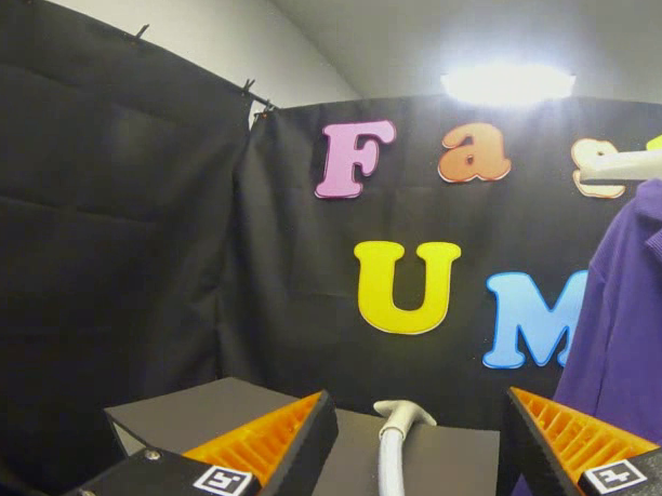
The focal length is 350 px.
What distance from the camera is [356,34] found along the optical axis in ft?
6.786

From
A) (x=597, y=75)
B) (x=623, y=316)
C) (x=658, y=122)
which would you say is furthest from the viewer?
(x=597, y=75)

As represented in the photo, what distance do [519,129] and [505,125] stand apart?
0.157 feet

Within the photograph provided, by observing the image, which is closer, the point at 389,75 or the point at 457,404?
the point at 457,404

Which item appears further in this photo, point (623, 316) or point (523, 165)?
point (523, 165)

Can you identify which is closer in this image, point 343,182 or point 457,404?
point 457,404

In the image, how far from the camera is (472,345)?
2.852 feet

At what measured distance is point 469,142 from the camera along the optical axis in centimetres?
100.9

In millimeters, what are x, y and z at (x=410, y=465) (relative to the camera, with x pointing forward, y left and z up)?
(380, -85, -332)

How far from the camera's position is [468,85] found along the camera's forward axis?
7.944 feet

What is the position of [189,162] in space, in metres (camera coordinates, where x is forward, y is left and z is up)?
(1.101, 0.487, 0.317)

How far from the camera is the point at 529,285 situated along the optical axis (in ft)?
2.716

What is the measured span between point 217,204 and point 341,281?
0.530 meters

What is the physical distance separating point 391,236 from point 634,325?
2.614 feet

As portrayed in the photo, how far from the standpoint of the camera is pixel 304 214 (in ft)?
3.808

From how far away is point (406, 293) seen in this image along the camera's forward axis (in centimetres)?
99.0

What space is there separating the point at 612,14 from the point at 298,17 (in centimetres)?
203.7

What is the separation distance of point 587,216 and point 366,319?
72.7 cm

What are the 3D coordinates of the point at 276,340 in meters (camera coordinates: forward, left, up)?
(1.085, 0.183, -0.332)

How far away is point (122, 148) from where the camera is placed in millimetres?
881

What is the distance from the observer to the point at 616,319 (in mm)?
298

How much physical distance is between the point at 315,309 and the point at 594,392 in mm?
852

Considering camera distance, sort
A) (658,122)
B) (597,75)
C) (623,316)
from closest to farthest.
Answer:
(623,316)
(658,122)
(597,75)
